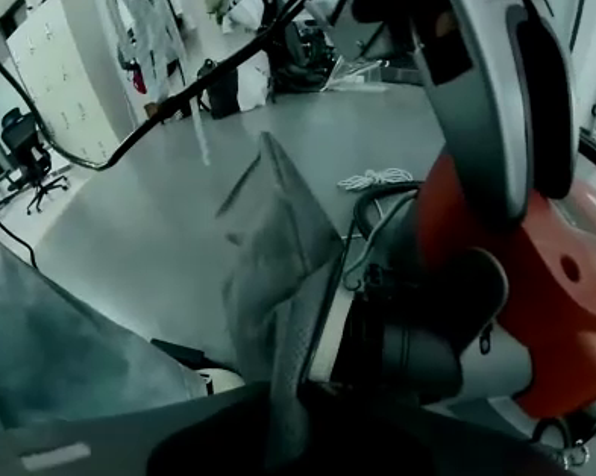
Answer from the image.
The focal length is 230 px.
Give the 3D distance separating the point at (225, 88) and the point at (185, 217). Best guess: 1364 mm.
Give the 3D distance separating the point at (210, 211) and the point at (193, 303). Best guess: 406 mm.
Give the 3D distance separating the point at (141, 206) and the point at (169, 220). Best guess: 264 mm.
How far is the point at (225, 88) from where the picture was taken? The camera is 1650 mm from the point at (225, 88).
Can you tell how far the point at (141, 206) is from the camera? 982 mm, roughly.
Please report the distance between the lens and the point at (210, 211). It's about 863 mm away.
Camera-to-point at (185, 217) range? Approximately 860 mm.
